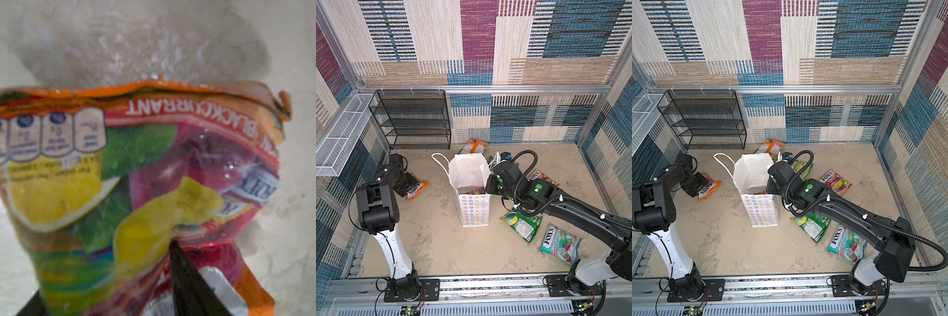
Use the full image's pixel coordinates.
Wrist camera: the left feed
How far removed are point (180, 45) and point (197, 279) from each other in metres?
0.094

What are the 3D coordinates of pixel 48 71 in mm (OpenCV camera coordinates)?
(-48, -36, 69)

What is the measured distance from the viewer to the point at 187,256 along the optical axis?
8.2 centimetres

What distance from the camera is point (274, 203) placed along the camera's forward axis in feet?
0.473

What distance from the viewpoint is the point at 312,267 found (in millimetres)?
187

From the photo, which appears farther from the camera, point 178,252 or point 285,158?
point 285,158

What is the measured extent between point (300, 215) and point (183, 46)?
147 millimetres

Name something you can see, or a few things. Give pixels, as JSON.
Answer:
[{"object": "orange packet", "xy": [128, 169]}]

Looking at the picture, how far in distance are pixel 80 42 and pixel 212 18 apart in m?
0.063

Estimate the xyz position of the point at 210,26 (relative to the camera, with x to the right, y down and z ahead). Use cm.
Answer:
(2.4, -5.9, 9.0)

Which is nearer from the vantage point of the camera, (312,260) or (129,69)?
(129,69)

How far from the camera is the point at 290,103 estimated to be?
0.119 m

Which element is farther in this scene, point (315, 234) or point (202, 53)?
point (315, 234)

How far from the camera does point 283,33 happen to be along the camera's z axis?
0.344 ft

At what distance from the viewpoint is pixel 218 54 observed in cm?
9.5

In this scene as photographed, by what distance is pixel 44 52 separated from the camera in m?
0.067

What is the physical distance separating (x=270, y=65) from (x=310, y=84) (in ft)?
0.103

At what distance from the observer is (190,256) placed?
82 millimetres
